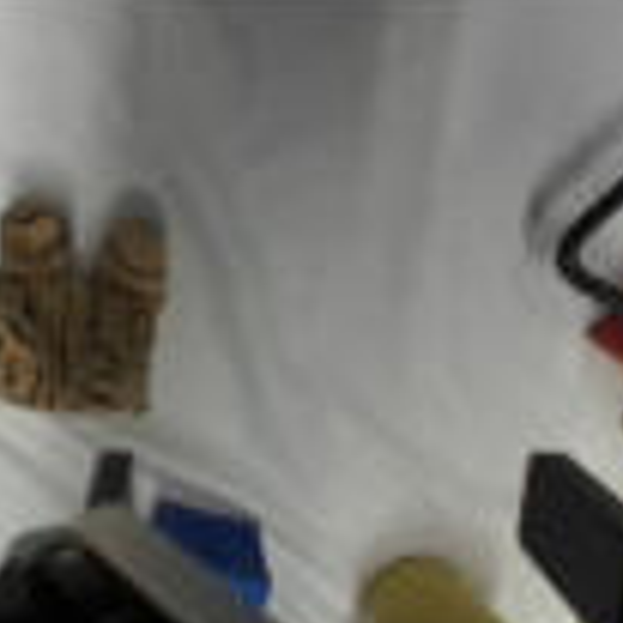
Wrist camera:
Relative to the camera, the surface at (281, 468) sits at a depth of 383 millimetres.
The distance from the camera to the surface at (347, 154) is 344 millimetres.
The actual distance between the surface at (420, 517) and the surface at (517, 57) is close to 232 millimetres.
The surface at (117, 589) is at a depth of 93 millimetres.
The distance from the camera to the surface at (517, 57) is 347 millimetres.
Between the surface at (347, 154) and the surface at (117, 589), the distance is 276 millimetres.
